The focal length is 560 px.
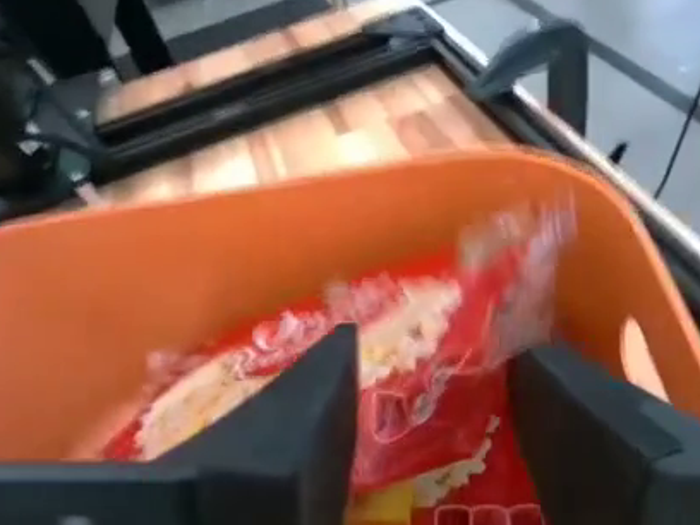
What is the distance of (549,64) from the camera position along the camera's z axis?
1.281ft

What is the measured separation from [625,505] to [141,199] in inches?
17.21

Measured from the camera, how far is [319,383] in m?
0.079

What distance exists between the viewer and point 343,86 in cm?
47.5

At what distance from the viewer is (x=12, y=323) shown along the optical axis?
24.8 centimetres

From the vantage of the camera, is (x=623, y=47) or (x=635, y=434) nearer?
(x=635, y=434)

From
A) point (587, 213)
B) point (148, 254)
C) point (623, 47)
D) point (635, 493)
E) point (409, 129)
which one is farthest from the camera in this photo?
point (623, 47)

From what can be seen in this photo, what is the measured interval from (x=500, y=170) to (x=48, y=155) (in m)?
0.398

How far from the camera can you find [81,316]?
261 millimetres

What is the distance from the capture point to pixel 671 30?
1895 mm

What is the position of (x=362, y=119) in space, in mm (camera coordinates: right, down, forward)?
(11, -116, 448)

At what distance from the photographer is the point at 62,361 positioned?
0.268 meters

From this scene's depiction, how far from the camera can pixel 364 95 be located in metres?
0.474

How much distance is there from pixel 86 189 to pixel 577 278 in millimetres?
390

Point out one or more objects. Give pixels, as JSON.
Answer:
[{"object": "blurred bag", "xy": [407, 357]}]

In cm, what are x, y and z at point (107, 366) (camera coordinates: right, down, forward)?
(-11.9, 5.1, 28.2)

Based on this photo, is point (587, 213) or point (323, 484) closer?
point (323, 484)

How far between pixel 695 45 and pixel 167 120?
1.982 metres
